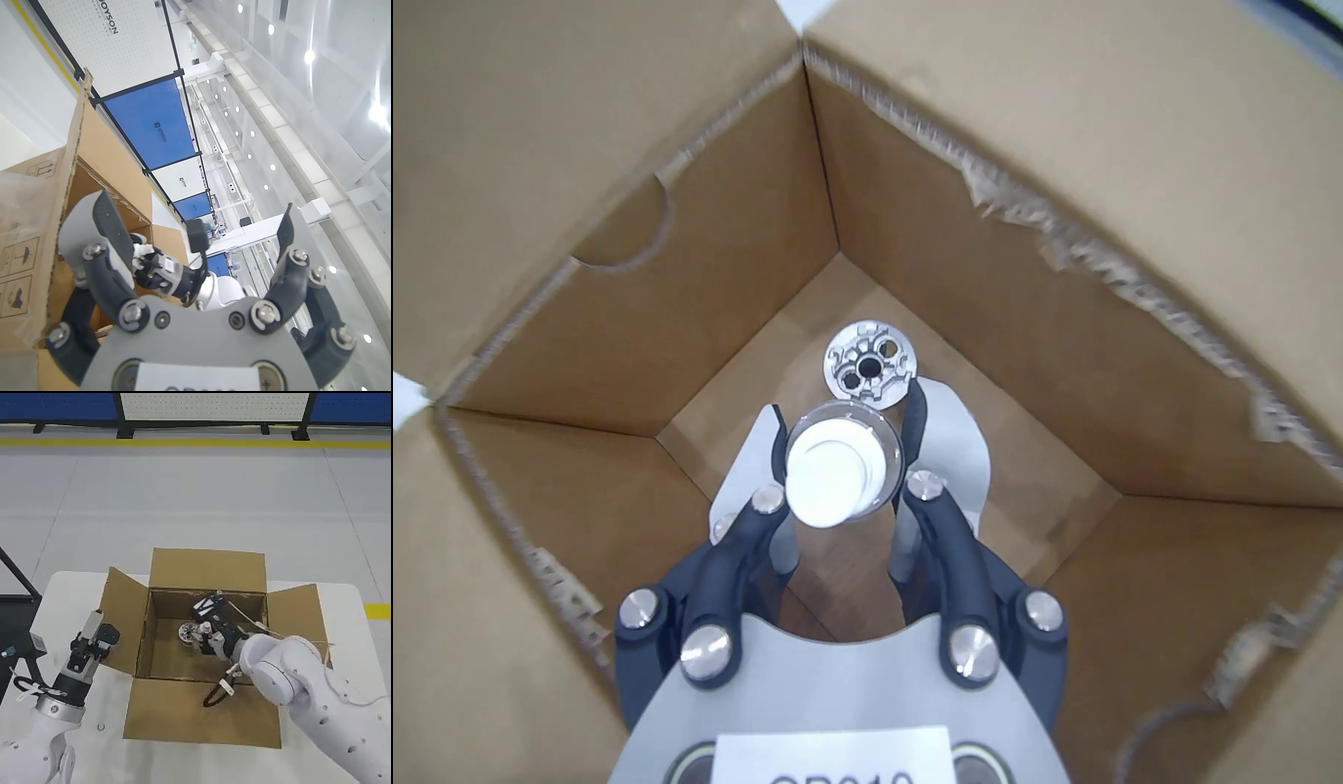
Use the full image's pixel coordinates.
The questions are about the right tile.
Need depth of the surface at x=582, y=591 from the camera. 14.3 centimetres
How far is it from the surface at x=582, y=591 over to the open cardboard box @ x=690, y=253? 16.4 centimetres
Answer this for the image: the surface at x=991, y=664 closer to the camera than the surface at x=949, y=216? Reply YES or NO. YES
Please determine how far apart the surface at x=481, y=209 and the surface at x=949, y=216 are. 19.4 centimetres
